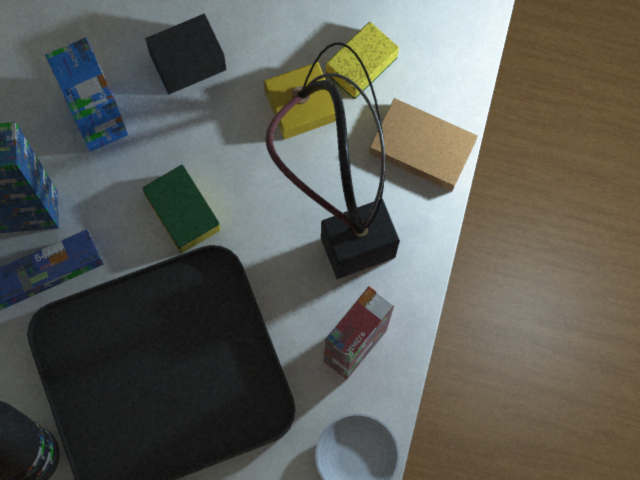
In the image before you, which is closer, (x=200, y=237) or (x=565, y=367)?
(x=200, y=237)

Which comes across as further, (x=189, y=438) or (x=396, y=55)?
(x=396, y=55)

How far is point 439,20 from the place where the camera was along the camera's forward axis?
2.05m

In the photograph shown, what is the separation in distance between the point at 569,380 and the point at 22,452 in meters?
1.21

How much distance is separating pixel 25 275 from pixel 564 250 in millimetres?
1120

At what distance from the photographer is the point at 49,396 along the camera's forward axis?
188.6 cm

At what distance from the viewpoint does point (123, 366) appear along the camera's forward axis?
1913 mm

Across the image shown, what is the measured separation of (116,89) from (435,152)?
1.558 feet

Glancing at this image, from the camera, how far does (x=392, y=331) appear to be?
1933 mm

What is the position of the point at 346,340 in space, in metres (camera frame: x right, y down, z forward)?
(0.034, 0.128, 1.752)

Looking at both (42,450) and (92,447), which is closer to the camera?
(42,450)

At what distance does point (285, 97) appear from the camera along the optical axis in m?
1.98

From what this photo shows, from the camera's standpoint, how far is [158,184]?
1.94 meters

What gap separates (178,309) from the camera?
1.93 m

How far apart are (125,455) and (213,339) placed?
0.20m

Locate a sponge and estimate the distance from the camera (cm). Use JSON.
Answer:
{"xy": [181, 208], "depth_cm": 193.6}

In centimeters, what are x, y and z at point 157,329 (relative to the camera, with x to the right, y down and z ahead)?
(-22.7, 12.5, 192.7)

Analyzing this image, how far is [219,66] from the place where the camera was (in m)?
2.00
